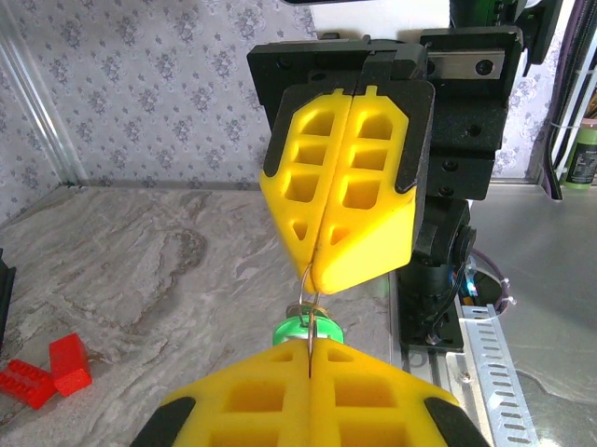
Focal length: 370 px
Judging from the image, the red block at [71, 376] is about 2.5 inches long.
